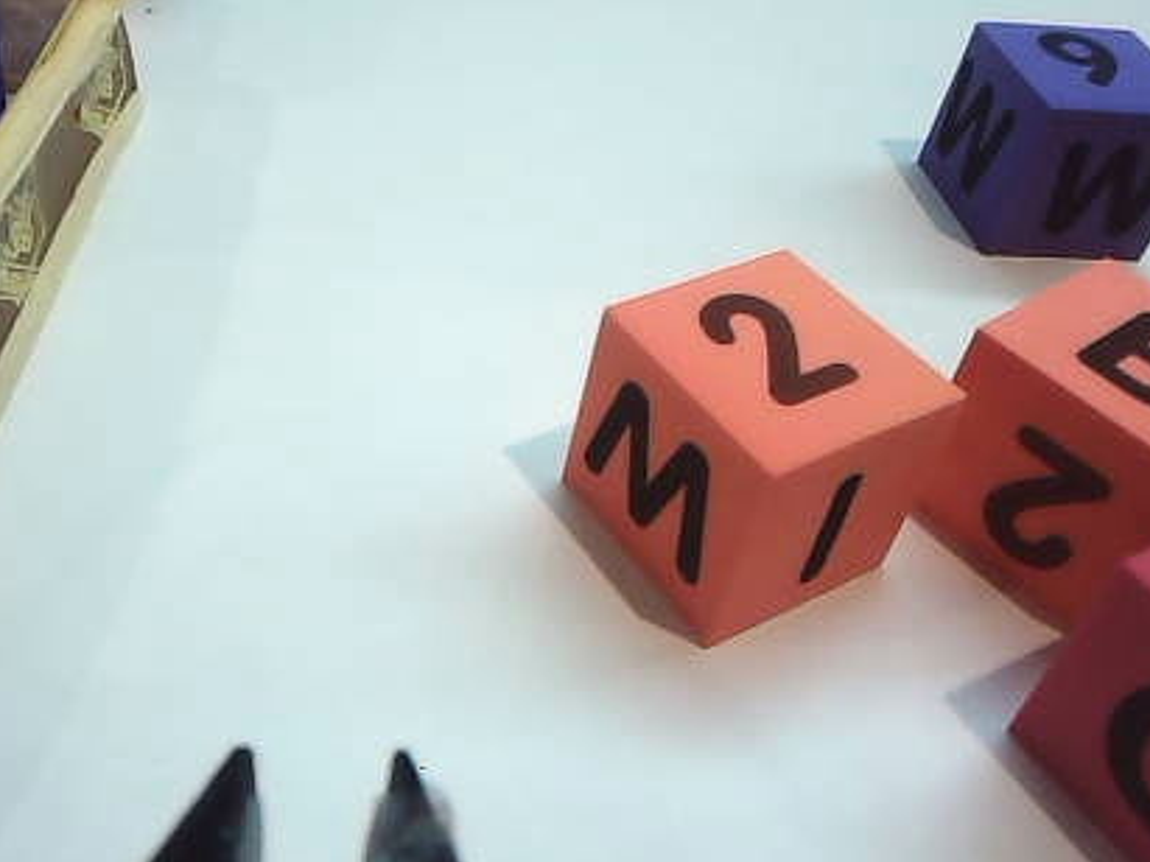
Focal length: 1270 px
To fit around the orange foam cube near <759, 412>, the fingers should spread 2.7 inches.
